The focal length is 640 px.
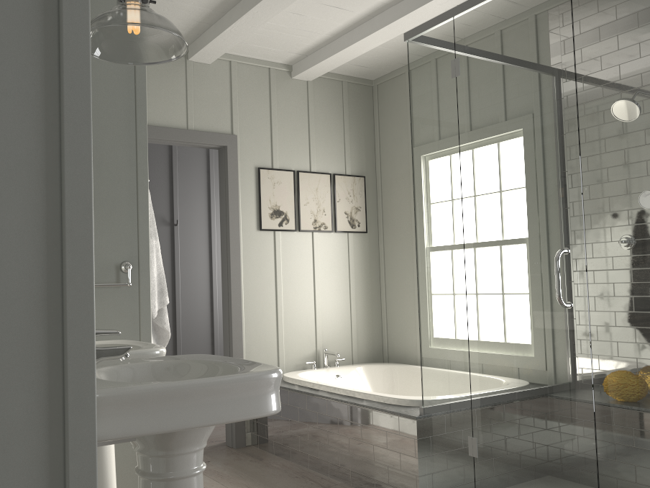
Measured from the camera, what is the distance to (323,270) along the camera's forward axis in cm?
489

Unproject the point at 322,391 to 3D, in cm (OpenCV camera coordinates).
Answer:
(-2, 90, 385)

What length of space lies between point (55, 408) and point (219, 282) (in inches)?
186

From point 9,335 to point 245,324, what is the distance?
134 inches

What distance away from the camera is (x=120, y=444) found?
289 cm

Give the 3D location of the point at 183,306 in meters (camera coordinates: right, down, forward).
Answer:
(-1.26, 0.56, 5.59)

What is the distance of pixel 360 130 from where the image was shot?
5.21m

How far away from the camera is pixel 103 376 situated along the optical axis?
173 centimetres

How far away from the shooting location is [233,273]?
441cm

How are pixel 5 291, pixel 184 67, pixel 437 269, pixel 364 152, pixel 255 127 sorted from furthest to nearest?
pixel 364 152 → pixel 255 127 → pixel 184 67 → pixel 437 269 → pixel 5 291

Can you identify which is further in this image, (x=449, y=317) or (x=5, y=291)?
(x=449, y=317)

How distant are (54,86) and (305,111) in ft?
12.6

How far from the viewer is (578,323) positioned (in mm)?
2460

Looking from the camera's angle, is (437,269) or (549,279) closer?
(549,279)

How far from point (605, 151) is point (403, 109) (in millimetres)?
2762

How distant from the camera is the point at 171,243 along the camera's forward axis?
5563 mm

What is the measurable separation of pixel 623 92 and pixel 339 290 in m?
2.94

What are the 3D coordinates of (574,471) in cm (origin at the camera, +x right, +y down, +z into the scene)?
(94, 86, 247)

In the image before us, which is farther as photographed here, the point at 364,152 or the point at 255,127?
the point at 364,152

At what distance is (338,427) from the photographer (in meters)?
3.59

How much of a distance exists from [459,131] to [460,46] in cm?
38

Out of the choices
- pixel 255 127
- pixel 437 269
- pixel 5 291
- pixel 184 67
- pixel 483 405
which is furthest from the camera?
pixel 255 127

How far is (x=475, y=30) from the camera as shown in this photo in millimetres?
2883
